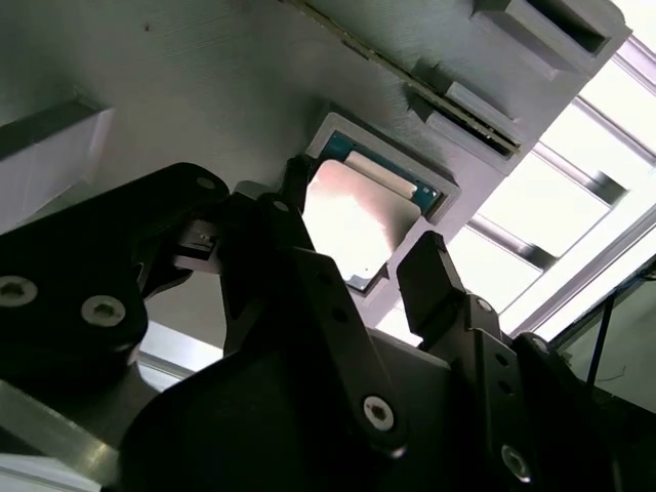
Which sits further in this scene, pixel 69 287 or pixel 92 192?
pixel 92 192

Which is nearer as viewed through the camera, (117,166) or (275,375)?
(275,375)

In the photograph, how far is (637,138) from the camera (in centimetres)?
15.9

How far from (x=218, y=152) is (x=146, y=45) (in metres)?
0.042

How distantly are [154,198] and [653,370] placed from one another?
61.96 inches

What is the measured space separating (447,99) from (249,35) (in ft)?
0.222

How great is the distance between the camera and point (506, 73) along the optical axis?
138 millimetres

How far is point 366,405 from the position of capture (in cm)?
6.5

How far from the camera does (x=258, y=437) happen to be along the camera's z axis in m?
0.060

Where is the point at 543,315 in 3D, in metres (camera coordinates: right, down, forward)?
(0.110, 0.036, 0.204)

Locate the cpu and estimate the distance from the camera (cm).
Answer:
(359, 219), 15.3 cm

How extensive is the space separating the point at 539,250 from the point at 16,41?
220 mm

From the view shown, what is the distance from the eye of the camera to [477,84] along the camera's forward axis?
0.460ft

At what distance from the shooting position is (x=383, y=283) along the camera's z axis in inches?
6.75

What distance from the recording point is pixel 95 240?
0.252ft

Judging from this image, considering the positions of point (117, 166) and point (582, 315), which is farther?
point (582, 315)

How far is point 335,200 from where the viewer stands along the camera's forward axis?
0.149 m

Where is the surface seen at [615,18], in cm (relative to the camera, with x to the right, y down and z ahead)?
(8.3, -6.5, 11.6)
